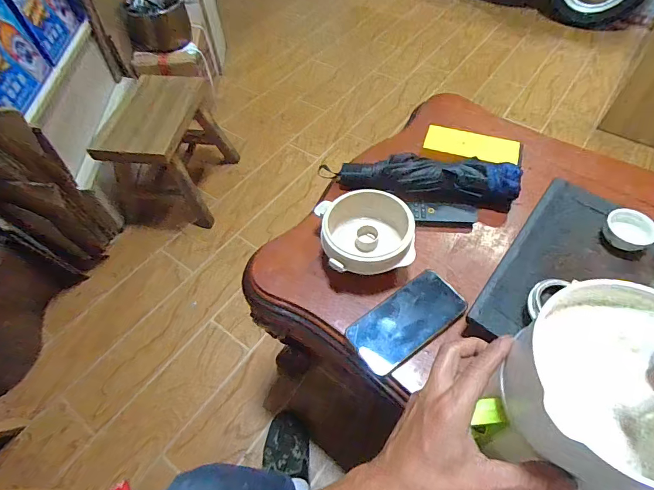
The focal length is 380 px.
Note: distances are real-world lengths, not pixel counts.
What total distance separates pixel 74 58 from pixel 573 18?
2.15 m

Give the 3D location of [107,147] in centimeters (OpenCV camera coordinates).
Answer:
(-56.4, -25.1, 96.6)

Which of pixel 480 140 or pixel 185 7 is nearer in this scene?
pixel 480 140

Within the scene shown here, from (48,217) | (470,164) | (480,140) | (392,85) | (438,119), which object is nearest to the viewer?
(470,164)

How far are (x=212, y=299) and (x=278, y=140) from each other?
64.6cm

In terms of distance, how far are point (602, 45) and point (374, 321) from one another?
1919 millimetres

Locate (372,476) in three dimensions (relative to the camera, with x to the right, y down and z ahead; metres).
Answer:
(0.036, 0.182, 0.295)

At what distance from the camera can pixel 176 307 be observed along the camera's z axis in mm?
1054

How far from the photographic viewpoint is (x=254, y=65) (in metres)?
1.72

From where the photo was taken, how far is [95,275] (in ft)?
3.55

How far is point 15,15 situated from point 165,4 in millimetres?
514

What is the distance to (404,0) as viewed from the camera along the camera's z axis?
2057 mm

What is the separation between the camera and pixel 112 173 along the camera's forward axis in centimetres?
109.4

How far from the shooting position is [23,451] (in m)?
0.86

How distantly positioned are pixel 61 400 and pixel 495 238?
1.03 m

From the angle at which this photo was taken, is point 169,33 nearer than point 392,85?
Yes

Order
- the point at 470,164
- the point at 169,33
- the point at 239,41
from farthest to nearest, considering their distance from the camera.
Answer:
the point at 239,41
the point at 169,33
the point at 470,164

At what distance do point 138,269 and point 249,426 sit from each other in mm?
574

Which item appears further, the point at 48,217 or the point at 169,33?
the point at 169,33

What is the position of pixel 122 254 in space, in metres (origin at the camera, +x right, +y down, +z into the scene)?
(-0.634, 0.028, 1.165)

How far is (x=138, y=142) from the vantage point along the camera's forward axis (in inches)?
40.81

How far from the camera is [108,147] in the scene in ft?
3.18

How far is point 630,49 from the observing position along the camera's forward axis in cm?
163.0
